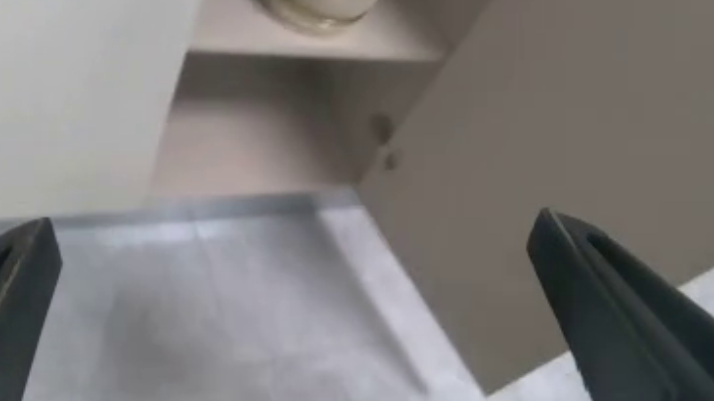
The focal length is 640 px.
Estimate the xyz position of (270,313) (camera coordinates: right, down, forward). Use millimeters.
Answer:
(-143, 187, 1031)

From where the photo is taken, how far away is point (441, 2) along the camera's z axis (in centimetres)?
95.9

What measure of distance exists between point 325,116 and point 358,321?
1.250ft

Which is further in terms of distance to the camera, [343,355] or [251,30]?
[343,355]

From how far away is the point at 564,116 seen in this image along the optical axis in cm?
82.0

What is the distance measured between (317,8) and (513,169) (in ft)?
1.06

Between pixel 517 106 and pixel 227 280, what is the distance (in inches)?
19.93

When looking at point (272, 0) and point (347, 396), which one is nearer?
point (272, 0)

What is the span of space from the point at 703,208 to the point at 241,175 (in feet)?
2.07

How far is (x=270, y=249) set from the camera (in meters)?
1.11

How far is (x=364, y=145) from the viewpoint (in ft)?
3.72

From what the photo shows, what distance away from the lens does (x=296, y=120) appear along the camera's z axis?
3.754 ft

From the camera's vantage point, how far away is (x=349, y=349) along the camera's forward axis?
3.487 ft

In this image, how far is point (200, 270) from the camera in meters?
1.02

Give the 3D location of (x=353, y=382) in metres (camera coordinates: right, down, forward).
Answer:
(-0.008, 0.296, 1.026)

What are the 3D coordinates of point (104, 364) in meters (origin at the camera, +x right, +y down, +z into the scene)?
(-0.354, 0.231, 0.840)

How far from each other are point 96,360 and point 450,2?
70.2cm

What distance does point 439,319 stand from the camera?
100.9 centimetres

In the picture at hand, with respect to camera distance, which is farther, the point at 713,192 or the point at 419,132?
the point at 419,132

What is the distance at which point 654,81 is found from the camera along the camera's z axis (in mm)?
730

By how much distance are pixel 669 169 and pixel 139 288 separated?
707 millimetres
